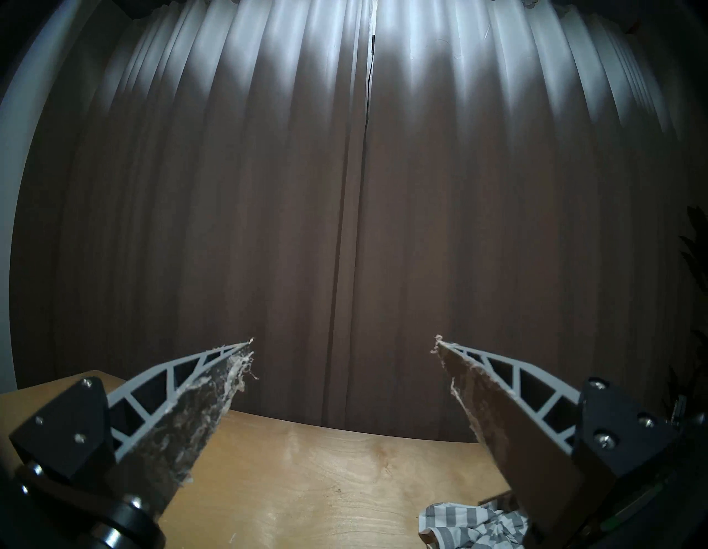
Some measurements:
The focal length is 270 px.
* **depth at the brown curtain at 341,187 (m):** 1.110
